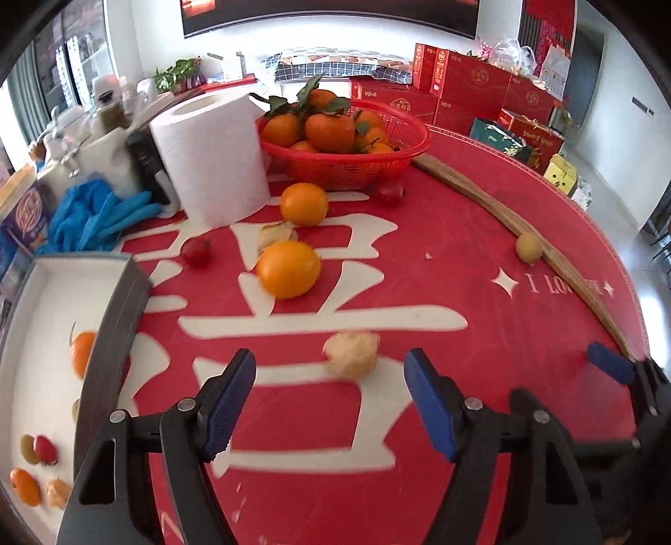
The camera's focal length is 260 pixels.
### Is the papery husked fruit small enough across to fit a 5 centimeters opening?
yes

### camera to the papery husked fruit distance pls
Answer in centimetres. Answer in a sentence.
Along the camera's viewing axis, the papery husked fruit is 11.9 centimeters out.

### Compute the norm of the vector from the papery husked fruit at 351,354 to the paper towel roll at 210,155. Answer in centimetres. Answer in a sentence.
Measured in 3D, the distance from the papery husked fruit to the paper towel roll is 15.6 centimeters.

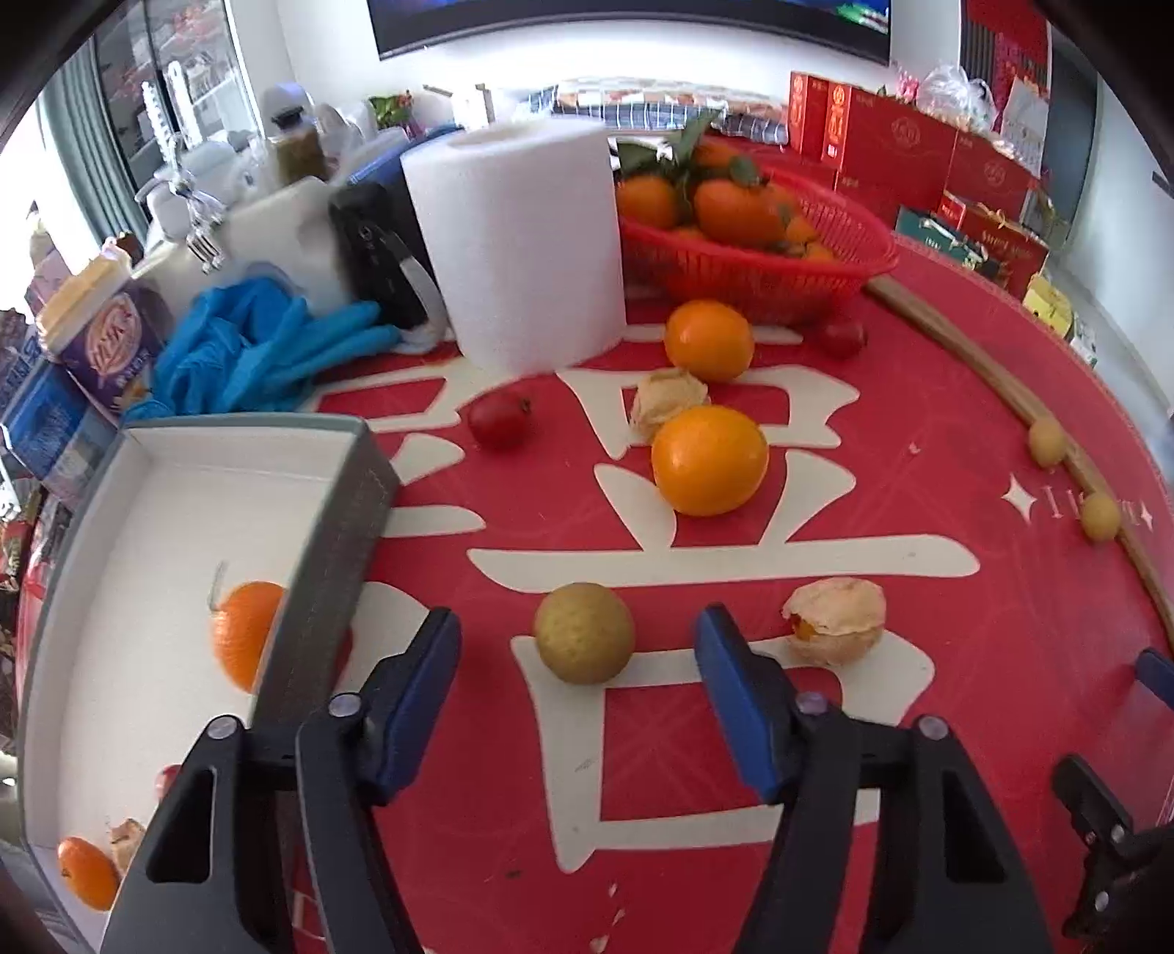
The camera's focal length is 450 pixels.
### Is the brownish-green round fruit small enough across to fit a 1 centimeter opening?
no

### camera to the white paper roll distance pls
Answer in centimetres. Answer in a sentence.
Along the camera's viewing axis, the white paper roll is 14.0 centimeters out.

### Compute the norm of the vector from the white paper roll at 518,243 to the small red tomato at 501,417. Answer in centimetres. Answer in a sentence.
Measured in 3D, the distance from the white paper roll to the small red tomato is 6.4 centimeters.

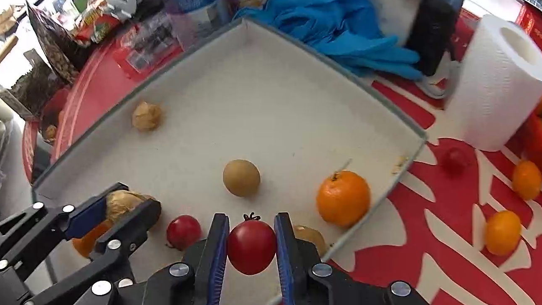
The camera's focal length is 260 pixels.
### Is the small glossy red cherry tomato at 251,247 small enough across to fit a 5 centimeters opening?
yes

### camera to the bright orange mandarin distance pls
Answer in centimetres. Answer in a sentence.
Along the camera's viewing axis, the bright orange mandarin is 14.3 centimeters out.

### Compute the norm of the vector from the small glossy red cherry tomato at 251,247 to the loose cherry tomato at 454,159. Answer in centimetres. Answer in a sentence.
Measured in 3D, the distance from the small glossy red cherry tomato at 251,247 to the loose cherry tomato at 454,159 is 17.2 centimeters.

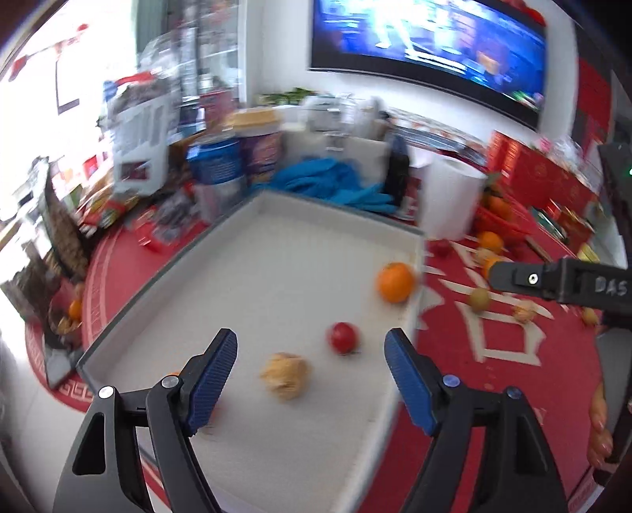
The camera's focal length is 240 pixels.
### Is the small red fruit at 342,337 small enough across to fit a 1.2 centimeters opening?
no

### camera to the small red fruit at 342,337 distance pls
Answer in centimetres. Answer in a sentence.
Along the camera's viewing axis, the small red fruit at 342,337 is 16.5 centimeters out.

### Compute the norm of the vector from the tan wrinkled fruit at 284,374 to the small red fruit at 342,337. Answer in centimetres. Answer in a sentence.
Measured in 3D, the distance from the tan wrinkled fruit at 284,374 to the small red fruit at 342,337 is 5.0 centimeters.

